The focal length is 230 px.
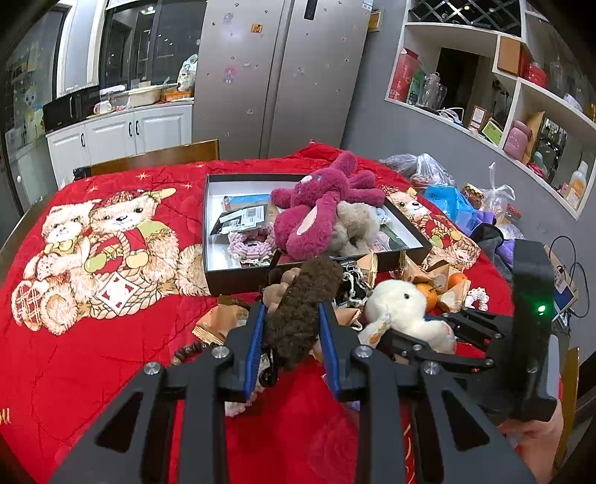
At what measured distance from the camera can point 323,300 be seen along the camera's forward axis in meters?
0.117

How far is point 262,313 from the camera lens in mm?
107

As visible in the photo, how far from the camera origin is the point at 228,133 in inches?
43.49

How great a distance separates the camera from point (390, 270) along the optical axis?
11.64 inches

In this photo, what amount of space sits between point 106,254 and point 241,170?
31.4 centimetres

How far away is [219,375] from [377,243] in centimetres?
31.2

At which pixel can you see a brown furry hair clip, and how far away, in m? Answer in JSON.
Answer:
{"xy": [303, 302], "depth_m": 0.112}

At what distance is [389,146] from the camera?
1.021 meters

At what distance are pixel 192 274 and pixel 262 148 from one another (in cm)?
116.1

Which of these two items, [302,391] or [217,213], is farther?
[217,213]

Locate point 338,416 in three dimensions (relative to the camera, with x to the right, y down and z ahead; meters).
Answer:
(0.038, 0.140, 0.152)

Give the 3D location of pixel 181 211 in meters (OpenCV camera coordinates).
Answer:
(-0.171, -0.058, 0.324)

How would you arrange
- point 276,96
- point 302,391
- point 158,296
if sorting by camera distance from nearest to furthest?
point 302,391 < point 158,296 < point 276,96

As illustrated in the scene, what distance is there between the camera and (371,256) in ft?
0.796

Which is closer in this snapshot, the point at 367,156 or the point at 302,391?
the point at 302,391

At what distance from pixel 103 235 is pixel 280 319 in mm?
319

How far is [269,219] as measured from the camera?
33.1 centimetres

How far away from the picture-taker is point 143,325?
18.2cm
